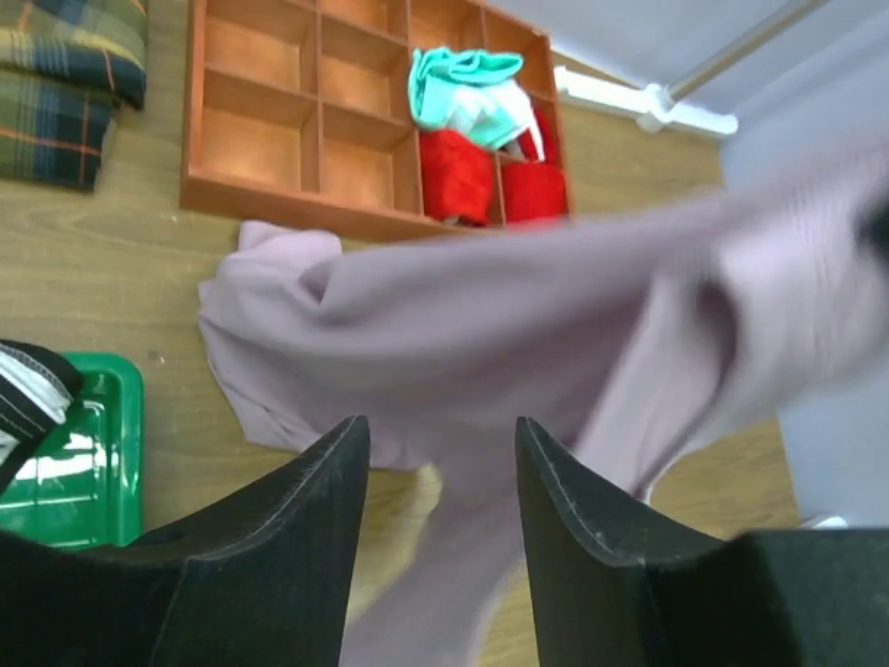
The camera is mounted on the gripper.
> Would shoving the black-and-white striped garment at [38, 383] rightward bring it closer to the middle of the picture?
Yes
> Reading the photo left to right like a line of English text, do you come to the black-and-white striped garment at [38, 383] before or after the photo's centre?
Before
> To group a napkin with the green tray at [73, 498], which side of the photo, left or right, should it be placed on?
Left
